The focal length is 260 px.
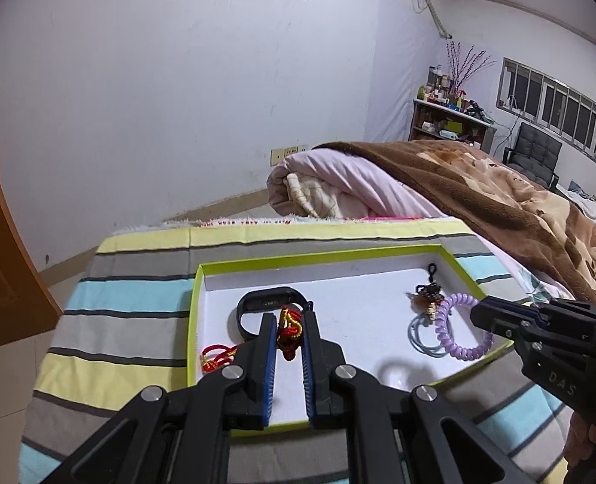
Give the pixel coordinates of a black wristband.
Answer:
(268, 309)

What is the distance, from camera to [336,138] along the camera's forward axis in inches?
62.73

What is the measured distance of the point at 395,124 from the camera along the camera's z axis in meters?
1.937

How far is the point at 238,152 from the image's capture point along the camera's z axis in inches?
47.95

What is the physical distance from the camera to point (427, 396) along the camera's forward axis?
0.061 m

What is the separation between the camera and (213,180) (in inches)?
47.47

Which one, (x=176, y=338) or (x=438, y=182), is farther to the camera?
(x=438, y=182)

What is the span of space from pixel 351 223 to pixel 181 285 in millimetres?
240

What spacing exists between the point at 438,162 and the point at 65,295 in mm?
1501

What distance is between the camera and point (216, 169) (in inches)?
46.78

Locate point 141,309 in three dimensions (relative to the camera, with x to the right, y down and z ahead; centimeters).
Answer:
(-15.2, 6.5, 21.8)

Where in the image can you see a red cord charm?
[288,333]

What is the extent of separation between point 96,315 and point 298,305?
0.671 feet

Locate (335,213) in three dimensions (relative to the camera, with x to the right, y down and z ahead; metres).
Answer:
(0.083, -0.064, 0.582)

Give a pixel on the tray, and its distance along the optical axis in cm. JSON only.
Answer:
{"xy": [194, 309], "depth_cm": 19.3}

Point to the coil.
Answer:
(452, 330)

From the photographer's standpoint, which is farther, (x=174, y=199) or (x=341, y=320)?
(x=174, y=199)

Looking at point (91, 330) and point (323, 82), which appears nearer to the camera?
point (91, 330)

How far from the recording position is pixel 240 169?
1.273 metres

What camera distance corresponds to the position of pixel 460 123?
1.877 m

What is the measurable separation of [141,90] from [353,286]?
1.053 m
